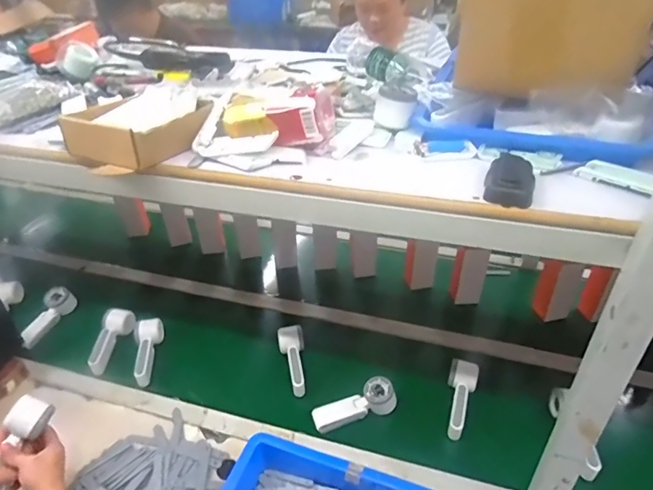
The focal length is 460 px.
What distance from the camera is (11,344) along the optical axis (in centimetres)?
95.2

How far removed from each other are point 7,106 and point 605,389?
3.028 feet

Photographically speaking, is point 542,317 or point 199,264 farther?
point 199,264

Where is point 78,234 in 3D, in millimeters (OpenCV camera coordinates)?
(-747, -32, 1376)

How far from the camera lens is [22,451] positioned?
0.721 meters

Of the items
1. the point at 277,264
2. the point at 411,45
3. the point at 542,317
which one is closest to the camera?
the point at 542,317

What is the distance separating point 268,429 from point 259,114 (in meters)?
0.589

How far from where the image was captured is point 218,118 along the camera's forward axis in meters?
0.625

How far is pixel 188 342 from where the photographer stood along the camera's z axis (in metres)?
1.116

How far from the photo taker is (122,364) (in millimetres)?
1018

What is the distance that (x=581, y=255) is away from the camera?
49.6cm

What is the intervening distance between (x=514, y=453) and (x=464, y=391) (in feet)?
0.444

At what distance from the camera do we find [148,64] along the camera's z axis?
847 millimetres

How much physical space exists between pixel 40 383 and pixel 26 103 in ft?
1.907

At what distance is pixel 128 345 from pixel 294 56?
0.770m

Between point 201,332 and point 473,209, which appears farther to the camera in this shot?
point 201,332

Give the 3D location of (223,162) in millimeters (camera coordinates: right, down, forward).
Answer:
(-132, -106, 589)

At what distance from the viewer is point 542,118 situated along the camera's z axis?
0.606 m

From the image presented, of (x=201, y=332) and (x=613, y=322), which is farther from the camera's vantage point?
(x=201, y=332)

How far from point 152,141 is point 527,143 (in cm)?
49.0

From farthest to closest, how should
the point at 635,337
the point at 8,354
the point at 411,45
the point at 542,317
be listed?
the point at 411,45, the point at 542,317, the point at 8,354, the point at 635,337

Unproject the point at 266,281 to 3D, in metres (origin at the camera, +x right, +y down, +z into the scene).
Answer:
(-0.169, 0.104, 1.290)

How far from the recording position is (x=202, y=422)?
2.867ft
